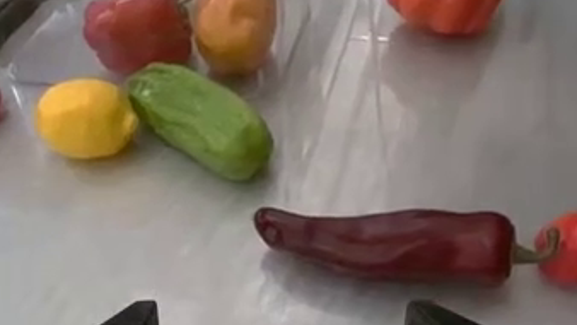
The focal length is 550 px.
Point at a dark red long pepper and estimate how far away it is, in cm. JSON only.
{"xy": [388, 242], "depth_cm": 26.8}
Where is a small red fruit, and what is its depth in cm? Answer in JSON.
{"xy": [576, 250], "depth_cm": 25.7}
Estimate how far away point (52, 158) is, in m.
0.39
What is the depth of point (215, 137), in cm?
32.6
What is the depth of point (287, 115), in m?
0.38
